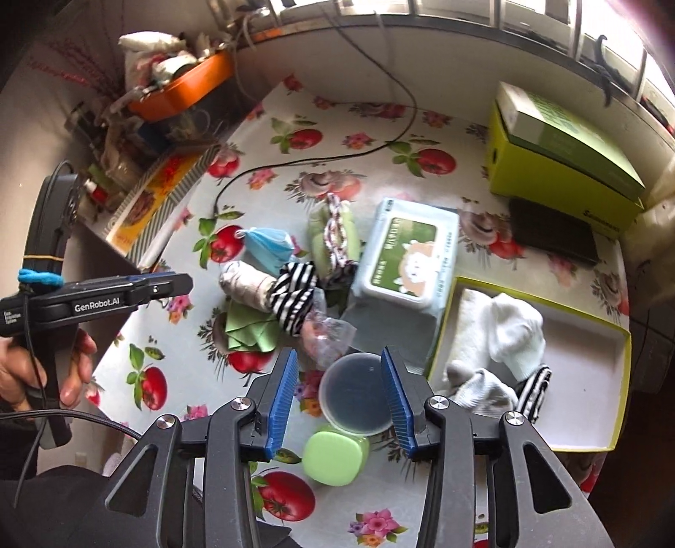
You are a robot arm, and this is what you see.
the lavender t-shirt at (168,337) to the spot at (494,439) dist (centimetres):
Can't see any lavender t-shirt
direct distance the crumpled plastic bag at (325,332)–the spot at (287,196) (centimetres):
23.9
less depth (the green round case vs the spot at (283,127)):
green round case
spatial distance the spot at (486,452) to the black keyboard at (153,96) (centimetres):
No black keyboard visible
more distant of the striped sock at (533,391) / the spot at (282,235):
spot at (282,235)
